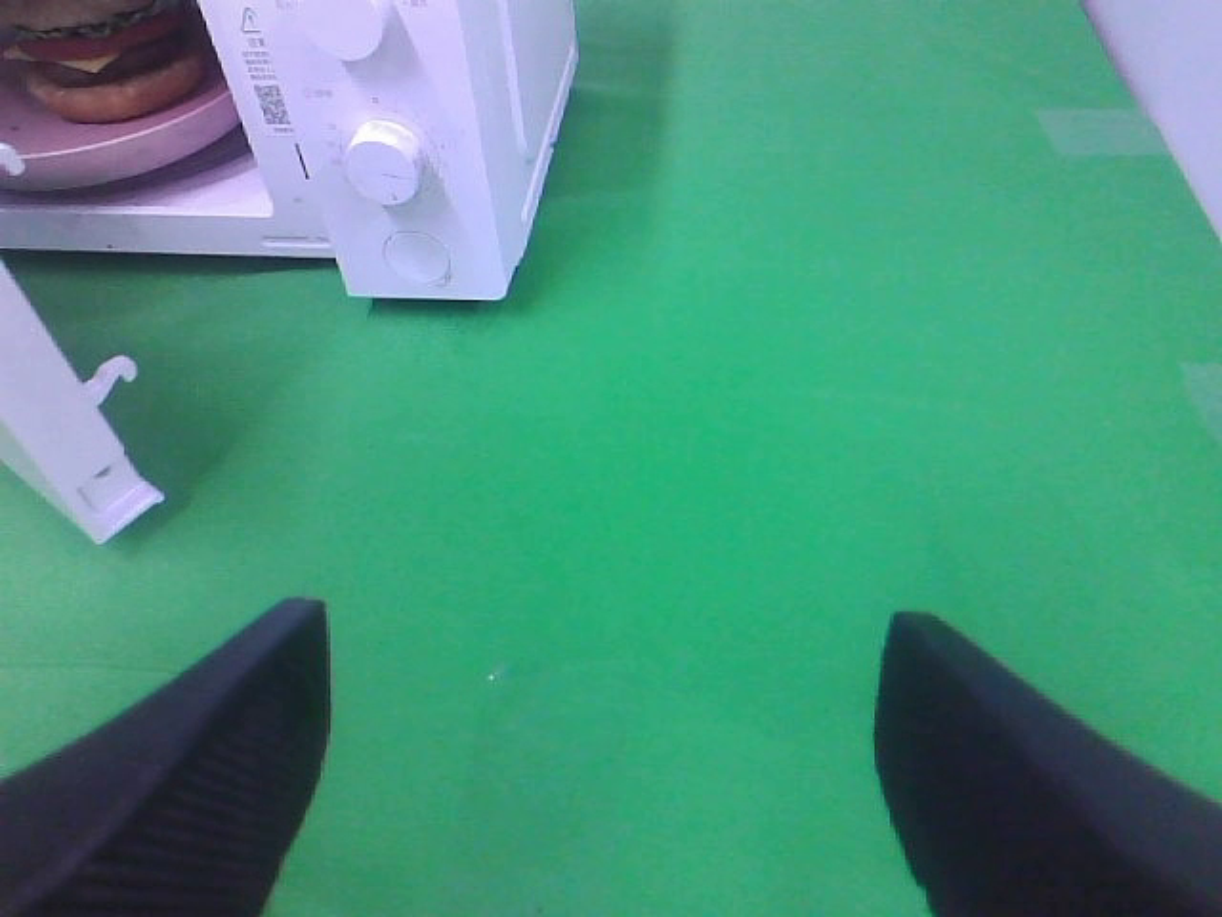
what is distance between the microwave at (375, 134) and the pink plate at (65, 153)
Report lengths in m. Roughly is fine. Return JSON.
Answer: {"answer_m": 0.19}
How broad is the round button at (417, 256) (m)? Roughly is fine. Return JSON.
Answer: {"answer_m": 0.03}
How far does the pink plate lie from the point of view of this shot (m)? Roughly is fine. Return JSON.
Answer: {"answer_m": 0.51}
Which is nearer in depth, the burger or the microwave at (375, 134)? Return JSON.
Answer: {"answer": "microwave"}
